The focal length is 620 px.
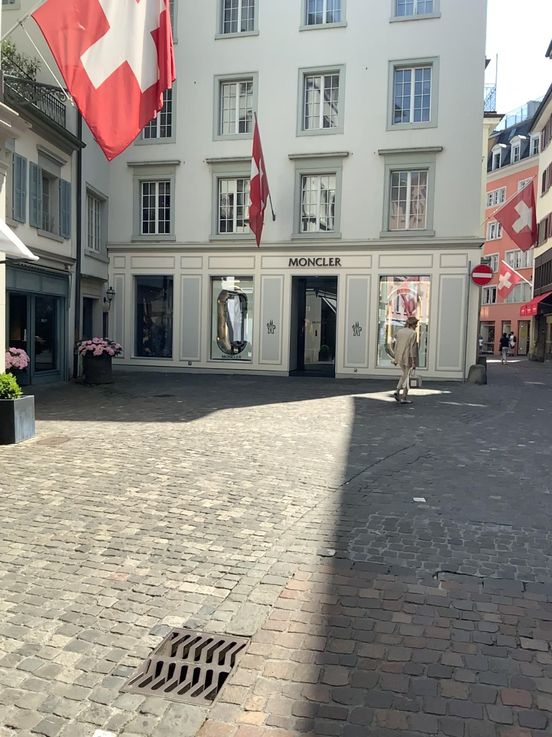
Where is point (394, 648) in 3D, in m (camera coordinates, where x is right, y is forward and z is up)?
(0.51, 2.67, -1.22)

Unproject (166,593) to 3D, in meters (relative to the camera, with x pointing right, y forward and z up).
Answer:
(-0.58, 3.23, -1.19)

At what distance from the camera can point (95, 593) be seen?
318cm

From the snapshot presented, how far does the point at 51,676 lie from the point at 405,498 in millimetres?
3158

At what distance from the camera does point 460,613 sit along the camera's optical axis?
299cm

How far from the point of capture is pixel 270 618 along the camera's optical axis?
296cm

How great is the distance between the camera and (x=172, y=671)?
2559 mm

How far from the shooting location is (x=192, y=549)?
12.5ft

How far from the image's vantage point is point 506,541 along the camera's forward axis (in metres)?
3.93

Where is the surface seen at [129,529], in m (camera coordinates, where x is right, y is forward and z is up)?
(-0.99, 4.12, -1.09)

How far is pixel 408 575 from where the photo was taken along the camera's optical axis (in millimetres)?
3447

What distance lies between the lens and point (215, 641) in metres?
2.76

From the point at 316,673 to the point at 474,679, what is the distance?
62 cm

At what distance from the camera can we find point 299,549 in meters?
3.84
